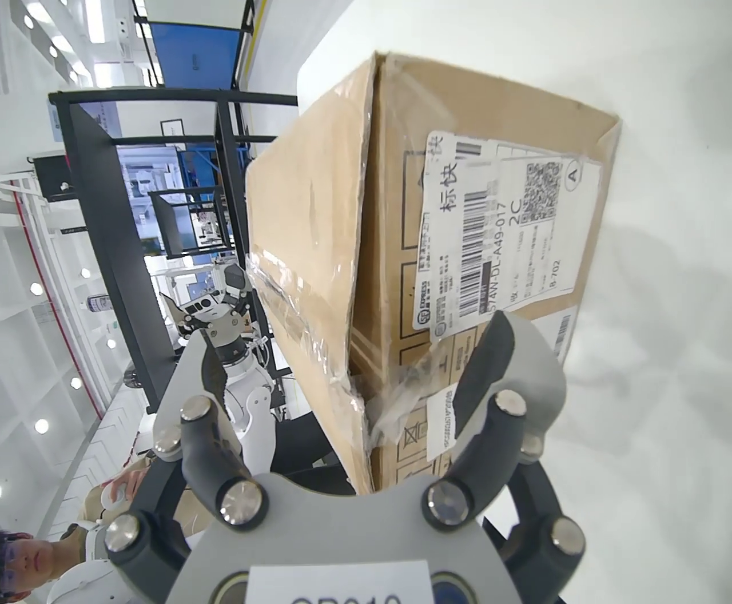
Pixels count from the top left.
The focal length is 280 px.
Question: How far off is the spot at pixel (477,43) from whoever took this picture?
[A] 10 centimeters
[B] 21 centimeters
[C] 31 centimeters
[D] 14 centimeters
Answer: [B] 21 centimeters

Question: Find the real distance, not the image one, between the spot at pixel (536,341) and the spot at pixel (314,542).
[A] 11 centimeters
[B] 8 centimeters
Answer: [B] 8 centimeters

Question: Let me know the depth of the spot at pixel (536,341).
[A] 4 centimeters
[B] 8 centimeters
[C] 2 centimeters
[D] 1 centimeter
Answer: [B] 8 centimeters

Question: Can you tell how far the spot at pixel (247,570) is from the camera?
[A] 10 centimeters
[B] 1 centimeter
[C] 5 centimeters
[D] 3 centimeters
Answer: [C] 5 centimeters

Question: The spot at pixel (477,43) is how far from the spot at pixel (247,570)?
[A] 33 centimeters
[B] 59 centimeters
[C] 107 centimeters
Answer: [A] 33 centimeters

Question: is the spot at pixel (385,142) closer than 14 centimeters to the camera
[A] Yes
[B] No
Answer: [A] Yes

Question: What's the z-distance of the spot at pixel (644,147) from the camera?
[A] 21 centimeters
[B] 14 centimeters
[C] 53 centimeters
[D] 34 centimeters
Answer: [B] 14 centimeters

